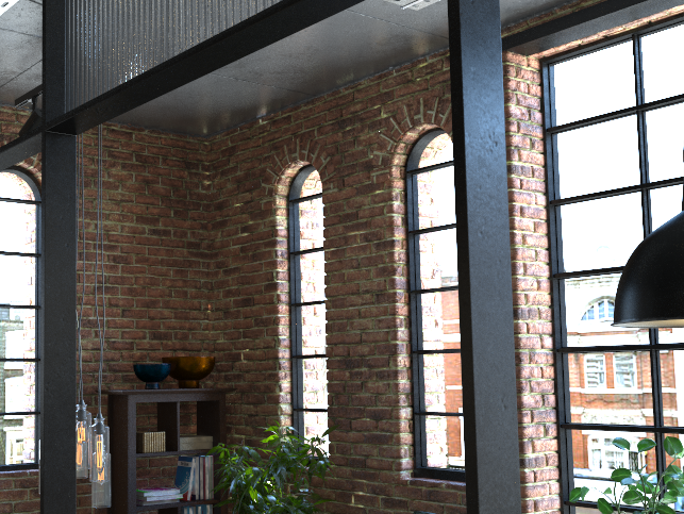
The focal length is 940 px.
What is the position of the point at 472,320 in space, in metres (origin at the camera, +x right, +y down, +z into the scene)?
(0.10, 0.05, 0.74)

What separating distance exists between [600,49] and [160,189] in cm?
270

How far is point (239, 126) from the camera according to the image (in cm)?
593

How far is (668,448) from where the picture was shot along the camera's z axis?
4.03m

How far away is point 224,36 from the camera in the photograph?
0.99 metres

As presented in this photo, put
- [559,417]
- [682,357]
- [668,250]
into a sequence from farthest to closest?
[559,417], [682,357], [668,250]

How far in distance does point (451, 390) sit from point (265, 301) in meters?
1.36

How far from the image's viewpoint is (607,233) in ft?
14.5

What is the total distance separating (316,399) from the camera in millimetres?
5463

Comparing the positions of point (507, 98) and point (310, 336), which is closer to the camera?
point (507, 98)

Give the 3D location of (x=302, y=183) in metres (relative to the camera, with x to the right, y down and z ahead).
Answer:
(-0.24, -0.44, 5.68)

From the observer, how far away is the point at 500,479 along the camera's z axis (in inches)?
29.1

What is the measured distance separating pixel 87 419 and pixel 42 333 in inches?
94.2

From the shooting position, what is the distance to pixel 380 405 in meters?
4.92

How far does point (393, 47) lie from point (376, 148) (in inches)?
22.5

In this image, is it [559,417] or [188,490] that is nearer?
[559,417]

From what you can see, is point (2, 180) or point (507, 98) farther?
point (2, 180)

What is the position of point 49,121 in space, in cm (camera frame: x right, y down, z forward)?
(-41, -19, 128)

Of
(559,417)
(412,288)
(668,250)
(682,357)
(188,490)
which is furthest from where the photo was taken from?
(188,490)

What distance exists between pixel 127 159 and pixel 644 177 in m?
2.97

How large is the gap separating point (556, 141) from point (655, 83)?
500 mm

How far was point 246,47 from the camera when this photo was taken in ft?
3.33

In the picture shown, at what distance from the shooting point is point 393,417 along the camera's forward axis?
4863 mm
